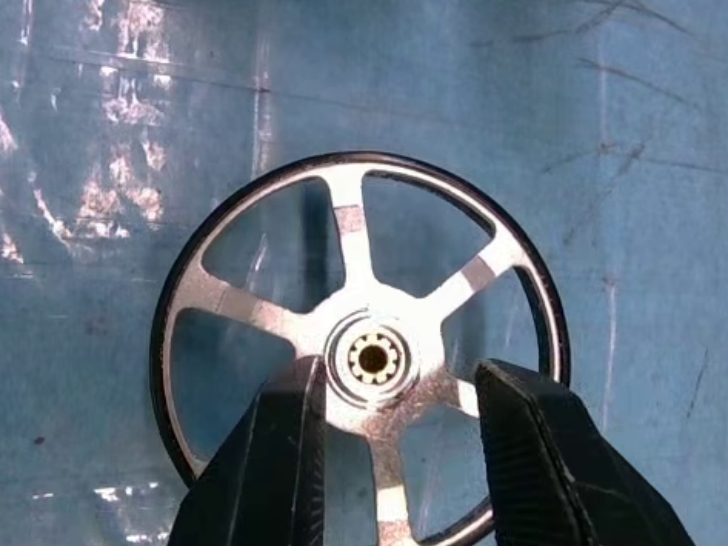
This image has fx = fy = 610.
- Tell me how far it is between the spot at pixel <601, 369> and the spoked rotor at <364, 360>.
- approx. 0.096 m
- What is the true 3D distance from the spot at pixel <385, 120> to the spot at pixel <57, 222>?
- approx. 0.076 m
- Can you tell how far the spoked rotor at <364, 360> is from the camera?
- approx. 0.105 m
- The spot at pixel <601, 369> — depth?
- approx. 0.174 m
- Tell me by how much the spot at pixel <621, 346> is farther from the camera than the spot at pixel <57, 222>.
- approx. 0.063 m
